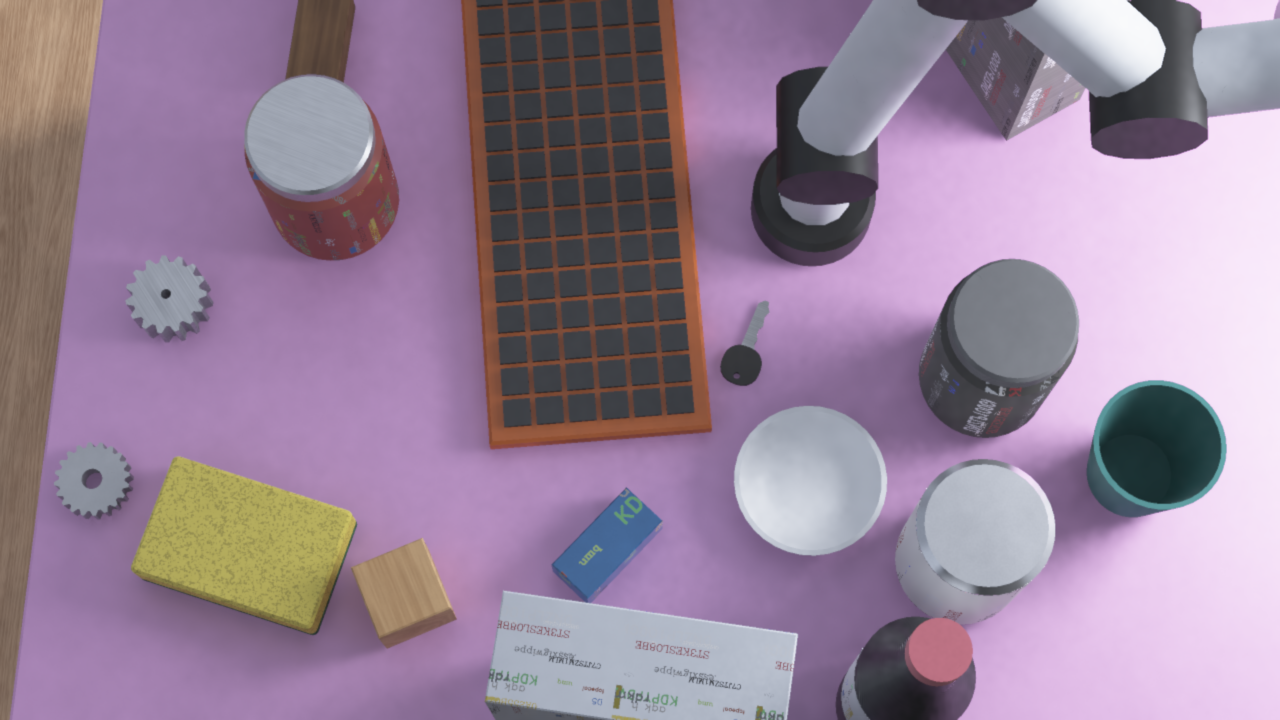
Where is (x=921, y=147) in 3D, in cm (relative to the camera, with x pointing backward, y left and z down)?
(-134.7, -17.1, -12.9)

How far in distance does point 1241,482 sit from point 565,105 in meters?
0.458

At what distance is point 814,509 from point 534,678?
0.280m

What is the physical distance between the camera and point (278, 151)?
1224 millimetres

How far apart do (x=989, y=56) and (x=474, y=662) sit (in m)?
0.463

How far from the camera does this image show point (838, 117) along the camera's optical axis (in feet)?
3.752

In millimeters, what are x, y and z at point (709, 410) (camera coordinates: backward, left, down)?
(-1290, -41, 29)

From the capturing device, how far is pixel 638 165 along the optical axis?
132.6 centimetres

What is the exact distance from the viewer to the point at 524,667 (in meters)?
1.059

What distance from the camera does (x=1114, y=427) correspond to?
4.182 ft

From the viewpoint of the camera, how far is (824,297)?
1.321 metres

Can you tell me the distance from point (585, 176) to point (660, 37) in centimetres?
10.0

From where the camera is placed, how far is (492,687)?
41.58 inches

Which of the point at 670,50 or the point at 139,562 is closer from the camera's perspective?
the point at 139,562

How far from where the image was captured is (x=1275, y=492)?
50.77 inches

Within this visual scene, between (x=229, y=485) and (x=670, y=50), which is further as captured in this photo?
(x=670, y=50)

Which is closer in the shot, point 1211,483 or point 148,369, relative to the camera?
point 1211,483
